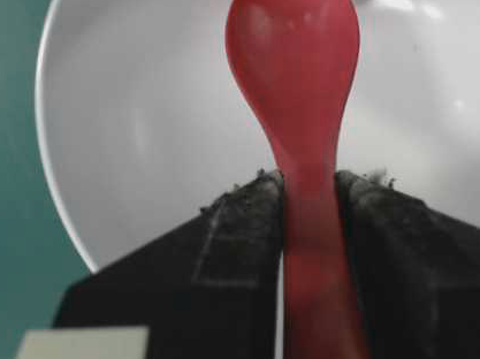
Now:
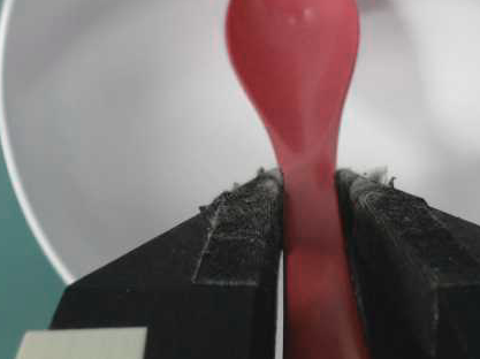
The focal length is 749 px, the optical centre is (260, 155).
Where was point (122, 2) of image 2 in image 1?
[155, 21]
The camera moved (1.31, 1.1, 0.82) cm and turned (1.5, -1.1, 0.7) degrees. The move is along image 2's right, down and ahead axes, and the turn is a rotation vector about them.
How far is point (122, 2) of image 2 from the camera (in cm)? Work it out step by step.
Same point in image 1: (155, 21)
Lens distortion: small
With the camera's turn undone = (155, 21) rotated by (-1.5, 1.1, -0.7) degrees = (169, 43)
Parallax in x = 169 - 122 = 47 px
Pixels from centre = 169 - 260 = -91 px
Depth = (focal length * move right - pixels from centre * move ahead) / parallax = (749 * 1.31 - (-91) * 0.82) / 47 = (981.19 - (-74.62)) / 47 = 1055.81 / 47 = 22.5 cm
